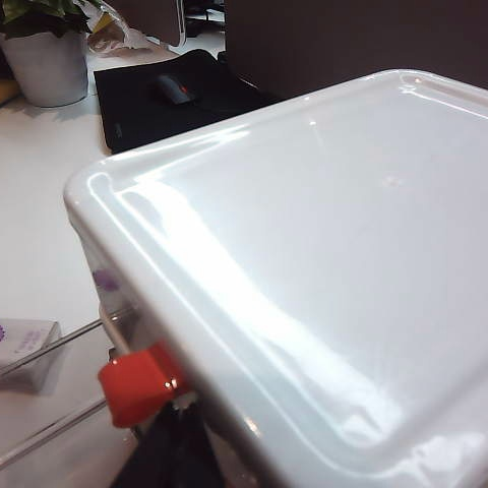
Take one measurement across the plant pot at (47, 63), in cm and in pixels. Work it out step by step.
True size ≈ 13.4 cm
Edge pixels: (41, 33), (42, 106)
Size in pixels = √((42 - 41)² + (106 - 33)²) = 73 px
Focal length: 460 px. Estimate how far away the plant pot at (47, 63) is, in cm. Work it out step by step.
Depth = focal length · true size / size in pixels = 460 · 13.4 / 73 = 84.4 cm
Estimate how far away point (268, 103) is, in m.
0.783
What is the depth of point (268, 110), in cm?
17.6
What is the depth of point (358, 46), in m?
0.612
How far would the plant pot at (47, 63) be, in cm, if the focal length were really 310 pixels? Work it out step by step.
Depth = focal length · true size / size in pixels = 310 · 13.4 / 73 = 56.9 cm
